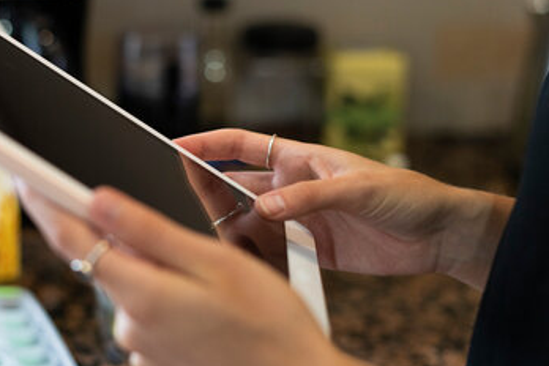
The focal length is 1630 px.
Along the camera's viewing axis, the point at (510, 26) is 152.4 cm out.
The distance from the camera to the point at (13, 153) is 66.6 cm.
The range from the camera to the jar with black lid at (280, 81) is 150.0 cm.
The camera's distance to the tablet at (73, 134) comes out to 71.7 cm.
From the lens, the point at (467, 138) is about 154.5 cm away.
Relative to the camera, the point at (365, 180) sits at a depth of 80.9 cm.
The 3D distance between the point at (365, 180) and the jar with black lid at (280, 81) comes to 69.5 cm.
